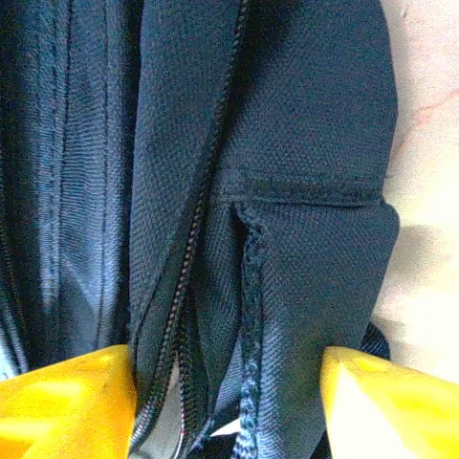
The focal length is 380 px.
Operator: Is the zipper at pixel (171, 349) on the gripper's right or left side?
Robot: left
